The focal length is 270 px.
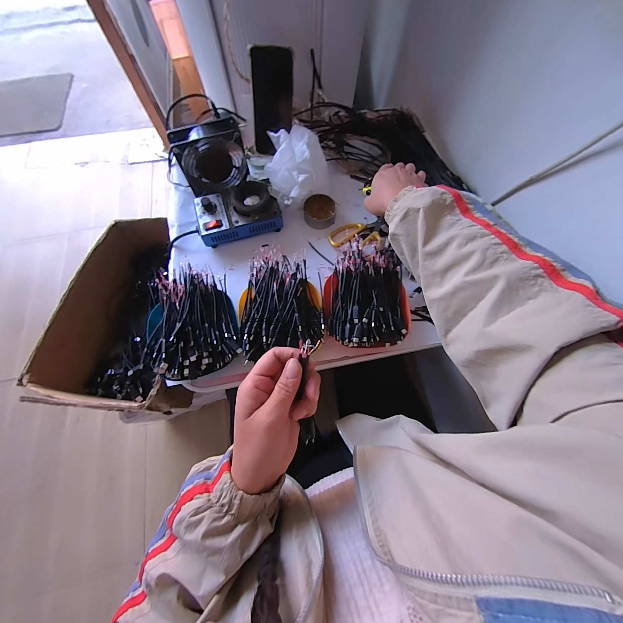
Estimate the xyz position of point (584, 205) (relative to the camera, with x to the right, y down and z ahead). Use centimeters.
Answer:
(36.5, -14.2, 35.7)

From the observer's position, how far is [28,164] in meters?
1.226

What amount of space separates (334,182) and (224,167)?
0.215 m

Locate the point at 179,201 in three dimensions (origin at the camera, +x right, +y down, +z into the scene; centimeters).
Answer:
(-26.8, -22.4, 54.2)

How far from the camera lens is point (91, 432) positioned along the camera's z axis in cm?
85.1

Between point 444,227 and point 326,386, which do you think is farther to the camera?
point 326,386

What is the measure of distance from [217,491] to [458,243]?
13.89 inches

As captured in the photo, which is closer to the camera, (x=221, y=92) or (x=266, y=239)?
(x=266, y=239)

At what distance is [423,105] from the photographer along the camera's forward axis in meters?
0.624

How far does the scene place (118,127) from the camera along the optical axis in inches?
54.34

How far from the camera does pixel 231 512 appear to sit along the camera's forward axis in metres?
0.233

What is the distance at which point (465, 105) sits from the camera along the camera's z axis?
0.523 metres

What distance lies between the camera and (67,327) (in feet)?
1.987

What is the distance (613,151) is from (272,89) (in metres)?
0.514

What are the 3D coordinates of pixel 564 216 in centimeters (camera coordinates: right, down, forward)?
(36.1, -13.6, 38.1)

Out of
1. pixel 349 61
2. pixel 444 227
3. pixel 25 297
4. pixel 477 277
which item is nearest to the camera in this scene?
pixel 477 277

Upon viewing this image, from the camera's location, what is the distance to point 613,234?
334 mm

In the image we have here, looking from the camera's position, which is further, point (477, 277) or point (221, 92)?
point (221, 92)

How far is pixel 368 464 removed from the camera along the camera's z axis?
0.277m

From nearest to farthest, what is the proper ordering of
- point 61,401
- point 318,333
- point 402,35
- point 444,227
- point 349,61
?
point 444,227
point 318,333
point 61,401
point 349,61
point 402,35

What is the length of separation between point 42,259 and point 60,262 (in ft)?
0.217

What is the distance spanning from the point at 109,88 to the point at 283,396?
2112 millimetres

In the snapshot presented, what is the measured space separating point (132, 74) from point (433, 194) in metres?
1.203
